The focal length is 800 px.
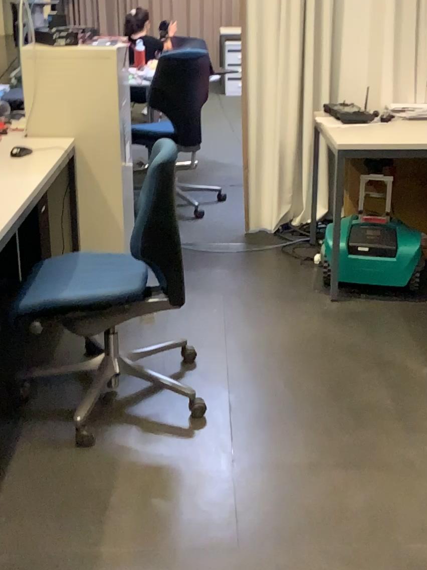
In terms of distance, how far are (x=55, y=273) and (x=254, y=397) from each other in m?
0.82

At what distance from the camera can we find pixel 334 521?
7.39 ft

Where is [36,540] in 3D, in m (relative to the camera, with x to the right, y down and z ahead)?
(-0.47, 0.67, 2.19)

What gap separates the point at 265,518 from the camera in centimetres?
227

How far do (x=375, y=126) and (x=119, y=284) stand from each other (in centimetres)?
172

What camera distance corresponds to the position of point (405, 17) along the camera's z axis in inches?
161

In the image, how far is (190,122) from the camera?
4649 millimetres

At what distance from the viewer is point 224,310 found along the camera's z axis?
3557mm

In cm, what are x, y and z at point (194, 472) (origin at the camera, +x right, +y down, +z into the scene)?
(-6, 56, 247)

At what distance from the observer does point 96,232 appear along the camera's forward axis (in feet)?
12.0

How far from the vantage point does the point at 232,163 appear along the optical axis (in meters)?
4.77

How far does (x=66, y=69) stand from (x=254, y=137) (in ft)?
4.06

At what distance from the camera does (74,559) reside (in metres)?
2.13

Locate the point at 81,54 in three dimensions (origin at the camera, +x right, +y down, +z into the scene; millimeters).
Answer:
(-566, -984, 3375)

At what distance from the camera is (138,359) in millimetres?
3062
